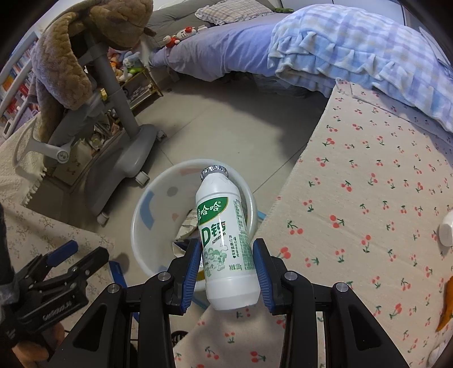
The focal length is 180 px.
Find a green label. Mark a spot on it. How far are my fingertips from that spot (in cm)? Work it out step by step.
Where the fingertips would meet: at (229, 247), depth: about 12.9 cm
Green label: at (209, 209), depth: about 12.3 cm
Forward = object depth - fingertip depth = 12.3 - 12.9 = -0.6 cm
Right of the fingertips: about -1.4 cm
Down from the fingertips: about -3.0 cm
Total distance = sqrt(forward^2 + right^2 + down^2) = sqrt((-0.6)^2 + (-1.4)^2 + (-3.0)^2) = 3.4 cm
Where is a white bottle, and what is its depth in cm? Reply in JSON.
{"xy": [230, 274], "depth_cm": 10.0}
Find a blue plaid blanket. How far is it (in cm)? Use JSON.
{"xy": [302, 58], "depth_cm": 27.6}
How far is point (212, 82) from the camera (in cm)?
106.9
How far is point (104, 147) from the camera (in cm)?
115.8
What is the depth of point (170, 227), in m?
0.32
